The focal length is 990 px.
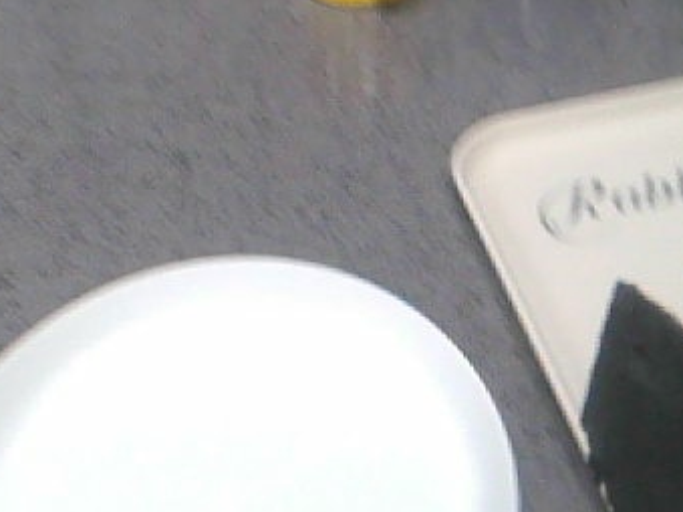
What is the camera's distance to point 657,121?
43.5 centimetres

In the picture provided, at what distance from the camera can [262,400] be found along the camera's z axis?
1.178 ft

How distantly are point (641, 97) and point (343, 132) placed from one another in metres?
0.130

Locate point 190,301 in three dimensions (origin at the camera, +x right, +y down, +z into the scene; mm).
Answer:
(-58, 17, 380)

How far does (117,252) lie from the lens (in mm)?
414

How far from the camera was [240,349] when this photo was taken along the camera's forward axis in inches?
14.69

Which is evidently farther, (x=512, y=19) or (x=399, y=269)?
(x=512, y=19)

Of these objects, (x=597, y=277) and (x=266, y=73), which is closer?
(x=597, y=277)

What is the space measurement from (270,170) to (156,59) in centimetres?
11.4

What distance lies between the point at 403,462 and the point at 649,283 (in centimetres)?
11.3

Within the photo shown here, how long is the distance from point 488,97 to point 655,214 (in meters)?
0.103

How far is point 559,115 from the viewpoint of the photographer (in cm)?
43.3

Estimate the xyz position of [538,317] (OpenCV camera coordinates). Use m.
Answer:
(0.071, 0.022, 0.370)

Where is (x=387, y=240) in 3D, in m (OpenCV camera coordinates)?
(0.019, -0.006, 0.407)

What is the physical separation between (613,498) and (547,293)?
0.281 m

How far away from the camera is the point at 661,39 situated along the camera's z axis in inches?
19.09

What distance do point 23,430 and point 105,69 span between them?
22.1 centimetres

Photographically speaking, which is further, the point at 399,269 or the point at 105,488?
the point at 399,269

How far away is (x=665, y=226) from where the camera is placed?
391mm

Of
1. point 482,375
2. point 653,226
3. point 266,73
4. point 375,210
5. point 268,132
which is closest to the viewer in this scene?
point 482,375

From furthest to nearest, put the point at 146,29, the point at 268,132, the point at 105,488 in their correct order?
the point at 146,29, the point at 268,132, the point at 105,488

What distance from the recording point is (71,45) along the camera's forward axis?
523 mm

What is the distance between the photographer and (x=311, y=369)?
1.197ft
